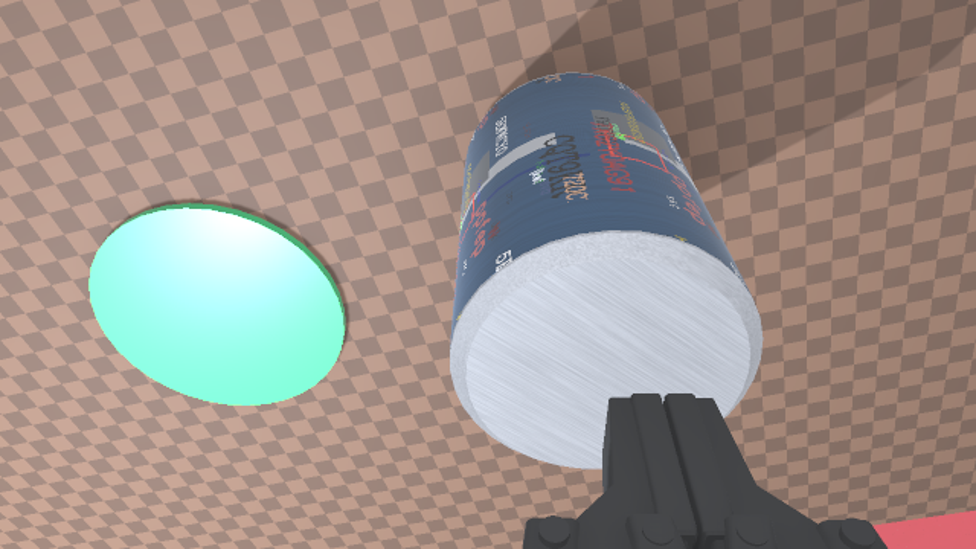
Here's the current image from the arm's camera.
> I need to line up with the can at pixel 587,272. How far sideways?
Probably 11 millimeters to the left.
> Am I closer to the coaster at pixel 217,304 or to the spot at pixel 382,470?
Closest is the coaster at pixel 217,304.
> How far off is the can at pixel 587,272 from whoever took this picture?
It's 144 millimeters away.
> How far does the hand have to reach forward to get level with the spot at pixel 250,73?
That'd be 137 millimeters.
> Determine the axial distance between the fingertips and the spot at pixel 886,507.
Estimated 141 millimeters.
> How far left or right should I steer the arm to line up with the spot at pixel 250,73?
Roughly 115 millimeters to the left.
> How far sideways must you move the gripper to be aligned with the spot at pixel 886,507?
176 millimeters to the right to line up with the spot at pixel 886,507.
